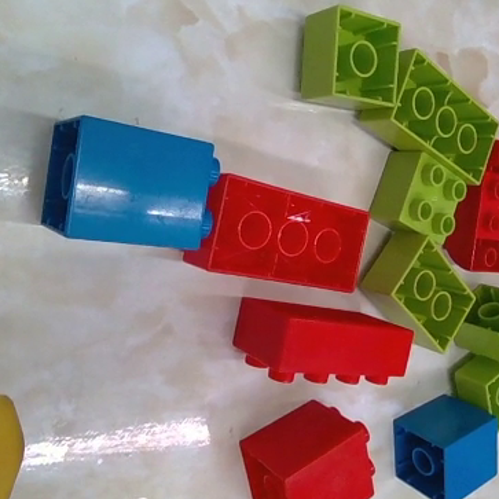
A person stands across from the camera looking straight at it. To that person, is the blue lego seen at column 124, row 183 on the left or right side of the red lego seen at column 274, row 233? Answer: Right
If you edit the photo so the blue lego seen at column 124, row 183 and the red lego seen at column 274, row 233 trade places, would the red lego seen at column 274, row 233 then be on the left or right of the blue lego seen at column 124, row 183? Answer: Left
